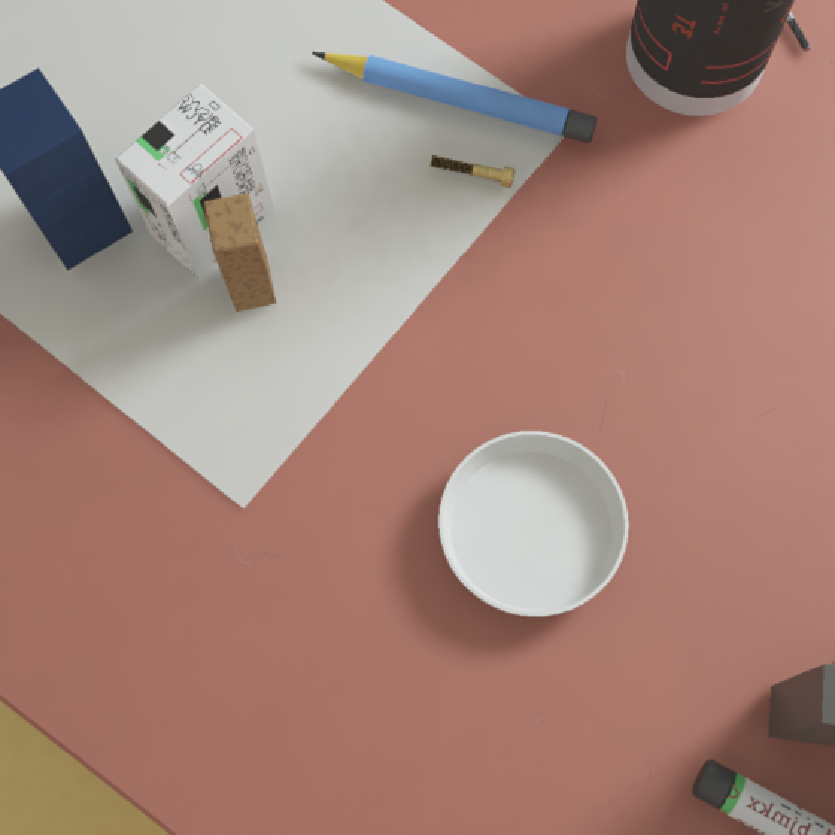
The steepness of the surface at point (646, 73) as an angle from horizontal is 89 deg.
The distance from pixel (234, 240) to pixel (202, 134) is 4.6 centimeters.
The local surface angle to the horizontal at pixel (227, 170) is 90 deg.
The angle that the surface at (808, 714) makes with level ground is 90 deg.
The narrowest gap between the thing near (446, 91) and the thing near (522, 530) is 14.6 centimeters.
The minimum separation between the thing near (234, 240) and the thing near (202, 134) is 0.5 centimeters.
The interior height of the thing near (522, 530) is 1.4 centimeters.
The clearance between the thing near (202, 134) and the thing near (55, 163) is 0.9 centimeters.
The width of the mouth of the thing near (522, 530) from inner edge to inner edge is 7.5 centimeters.
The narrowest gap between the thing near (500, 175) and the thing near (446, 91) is 2.3 centimeters.
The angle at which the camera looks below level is 72 deg.
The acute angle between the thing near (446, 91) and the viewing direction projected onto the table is 70 deg.
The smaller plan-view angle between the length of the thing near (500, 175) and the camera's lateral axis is 14 deg.
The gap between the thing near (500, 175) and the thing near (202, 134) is 7.4 centimeters.
